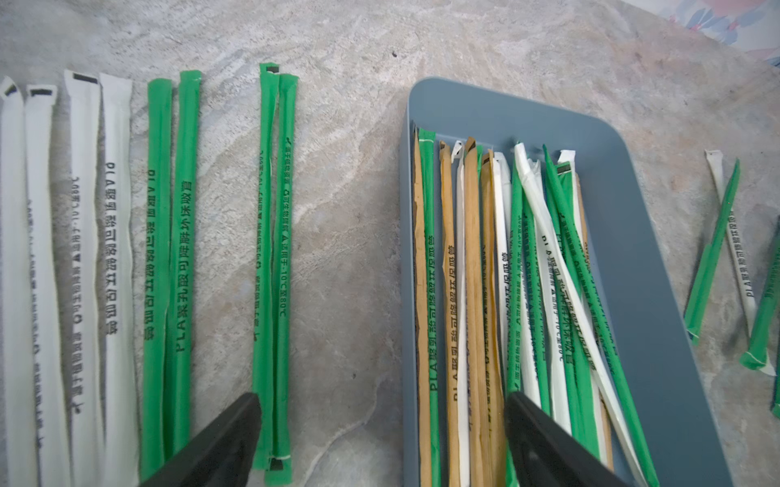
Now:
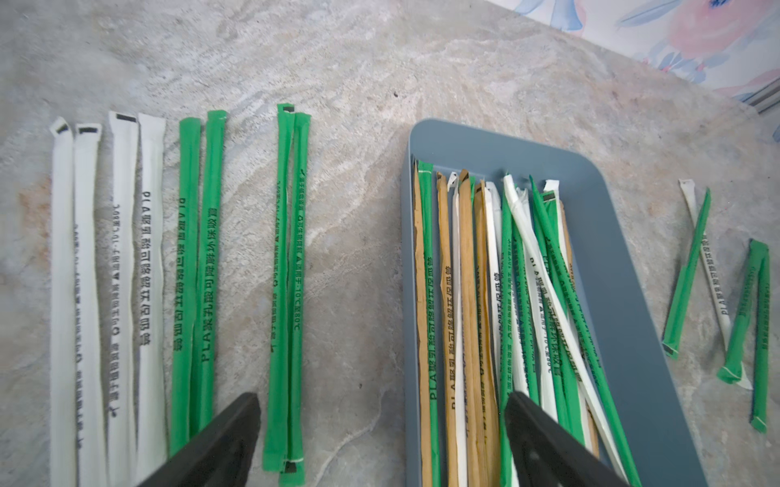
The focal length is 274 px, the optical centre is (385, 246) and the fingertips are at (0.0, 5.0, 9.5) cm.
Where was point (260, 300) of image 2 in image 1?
[242, 283]
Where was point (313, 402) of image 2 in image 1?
[302, 394]
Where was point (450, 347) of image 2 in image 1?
[453, 334]
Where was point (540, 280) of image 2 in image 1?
[553, 260]
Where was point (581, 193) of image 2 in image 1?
[600, 165]
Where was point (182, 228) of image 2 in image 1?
[152, 203]
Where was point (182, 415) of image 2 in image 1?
[155, 410]
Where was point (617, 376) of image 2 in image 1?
[635, 362]
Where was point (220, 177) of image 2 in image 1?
[196, 147]
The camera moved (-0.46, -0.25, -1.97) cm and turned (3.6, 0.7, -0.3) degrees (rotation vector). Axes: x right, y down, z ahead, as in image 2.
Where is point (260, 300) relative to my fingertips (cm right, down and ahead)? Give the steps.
Same point in image 1: (242, 283)
Lens distortion: small
Corrected for the turn = (242, 283) rotated by (-3.6, -0.7, 0.3) degrees = (236, 300)
Parallax in x = 236 − 260 = -24 px
Pixels from centre = 236 − 385 = -149 px
Depth = (focal length × move right − pixels from centre × move ahead) ÷ parallax = (274 × (-0.46) − (-149) × (-1.97)) ÷ (-24) = (-126.04 − 293.53) ÷ (-24) = -419.57 ÷ (-24) = 17.5 cm
Right of the camera ≈ -8.0 cm
Down from the camera ≈ 3.2 cm
From the fingertips = (right, down, depth) − fingertips = (-8.0, 3.2, 17.5) − (0.0, 5.0, 9.5) = (-8.0, -1.8, 8.0) cm
Between the fingers? no
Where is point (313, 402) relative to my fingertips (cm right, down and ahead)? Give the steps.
Same point in image 1: (302, 394)
Lens distortion: small
Corrected for the turn = (302, 394) rotated by (-3.6, -0.7, 0.3) degrees = (294, 417)
Parallax in x = 294 − 313 = -19 px
Pixels from centre = 294 − 385 = -91 px
Depth = (focal length × move right − pixels from centre × move ahead) ÷ parallax = (274 × (-0.46) − (-91) × (-1.97)) ÷ (-19) = (-126.04 − 179.27) ÷ (-19) = -305.31 ÷ (-19) = 16.1 cm
Right of the camera ≈ -4.2 cm
Down from the camera ≈ 8.6 cm
From the fingertips = (right, down, depth) − fingertips = (-4.2, 8.6, 16.1) − (0.0, 5.0, 9.5) = (-4.2, 3.6, 6.6) cm
Between the fingers? no
